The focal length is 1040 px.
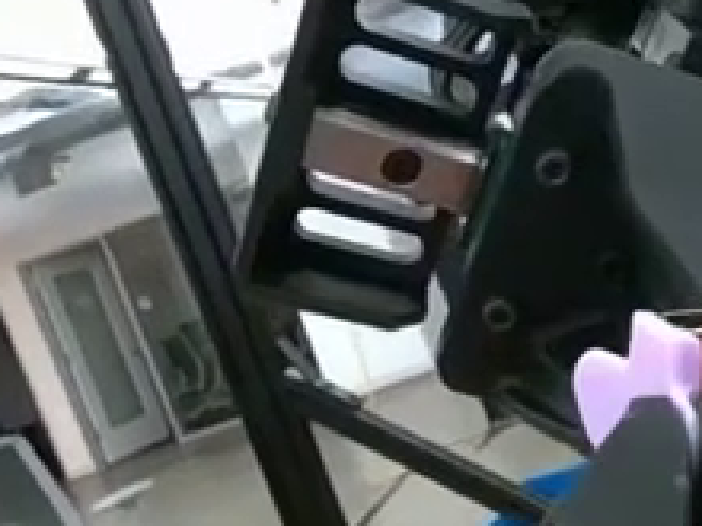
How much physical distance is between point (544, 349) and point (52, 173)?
530.9cm

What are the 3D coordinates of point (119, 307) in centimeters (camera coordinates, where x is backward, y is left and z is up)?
(-522.5, 105.0, -21.1)

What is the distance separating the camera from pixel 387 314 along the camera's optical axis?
0.194m

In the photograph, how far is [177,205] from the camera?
0.776m

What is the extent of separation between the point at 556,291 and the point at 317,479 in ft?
2.075

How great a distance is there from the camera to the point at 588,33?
0.243m

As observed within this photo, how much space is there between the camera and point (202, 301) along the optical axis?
77.9 centimetres

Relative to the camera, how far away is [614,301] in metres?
0.168

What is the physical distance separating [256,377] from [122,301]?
4.554m

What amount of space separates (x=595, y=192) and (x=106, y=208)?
5235mm

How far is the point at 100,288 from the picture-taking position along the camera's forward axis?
17.154 feet

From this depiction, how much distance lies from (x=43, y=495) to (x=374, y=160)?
11.175 feet

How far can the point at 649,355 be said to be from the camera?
12.7 cm

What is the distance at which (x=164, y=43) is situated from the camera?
2.572ft

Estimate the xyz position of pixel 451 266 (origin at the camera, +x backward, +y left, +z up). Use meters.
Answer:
(-0.183, -0.018, -0.001)

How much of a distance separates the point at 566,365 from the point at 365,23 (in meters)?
0.067

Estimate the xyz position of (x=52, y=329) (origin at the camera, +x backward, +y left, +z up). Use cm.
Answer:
(-522.7, 134.5, -31.3)

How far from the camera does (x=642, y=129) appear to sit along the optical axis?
0.159 meters
